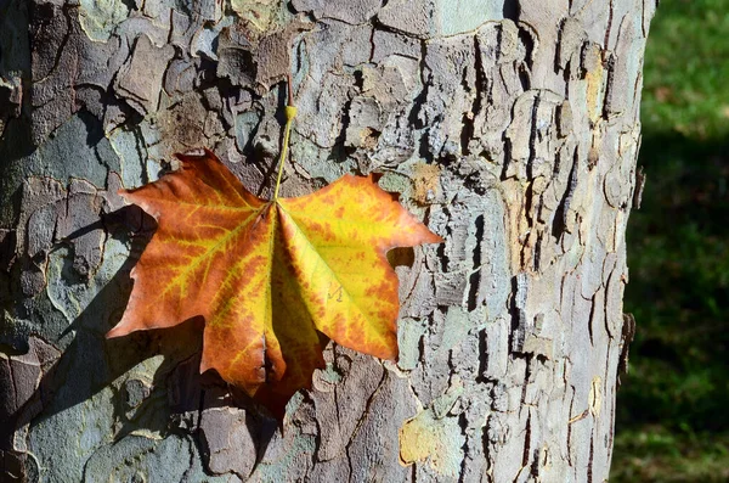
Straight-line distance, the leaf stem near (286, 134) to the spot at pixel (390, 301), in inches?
4.0 inches
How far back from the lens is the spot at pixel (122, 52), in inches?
28.2 inches
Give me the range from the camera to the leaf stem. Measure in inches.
28.0 inches
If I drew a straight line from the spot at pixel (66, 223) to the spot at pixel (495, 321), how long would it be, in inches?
9.5 inches
